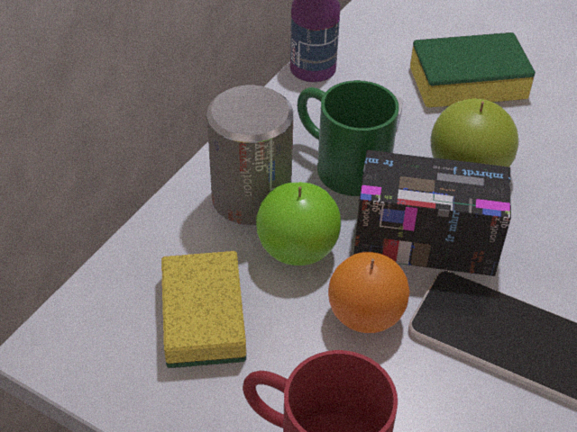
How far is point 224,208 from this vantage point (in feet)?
2.79

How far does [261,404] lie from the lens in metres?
0.69

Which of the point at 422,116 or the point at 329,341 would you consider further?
the point at 422,116

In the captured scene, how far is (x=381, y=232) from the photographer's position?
0.81 metres

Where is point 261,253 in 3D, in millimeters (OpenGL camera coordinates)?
(-24, -33, -838)

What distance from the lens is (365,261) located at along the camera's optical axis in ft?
2.48

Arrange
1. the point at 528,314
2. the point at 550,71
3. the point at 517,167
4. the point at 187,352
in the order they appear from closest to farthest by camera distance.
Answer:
the point at 187,352 < the point at 528,314 < the point at 517,167 < the point at 550,71

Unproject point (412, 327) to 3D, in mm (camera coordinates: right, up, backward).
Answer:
(102, -91, -775)

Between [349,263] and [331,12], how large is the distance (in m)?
0.31

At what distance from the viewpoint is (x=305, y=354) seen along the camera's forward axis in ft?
2.51

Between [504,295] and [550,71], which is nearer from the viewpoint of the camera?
[504,295]

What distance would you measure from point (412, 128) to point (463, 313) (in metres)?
0.24

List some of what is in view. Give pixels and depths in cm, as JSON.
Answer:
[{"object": "sponge", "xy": [471, 68], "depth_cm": 96.9}]

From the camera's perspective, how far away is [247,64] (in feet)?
4.77

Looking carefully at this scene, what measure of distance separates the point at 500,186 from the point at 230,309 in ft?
0.82

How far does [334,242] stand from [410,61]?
0.30m

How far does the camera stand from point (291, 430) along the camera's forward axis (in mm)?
634

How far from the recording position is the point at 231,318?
2.478ft
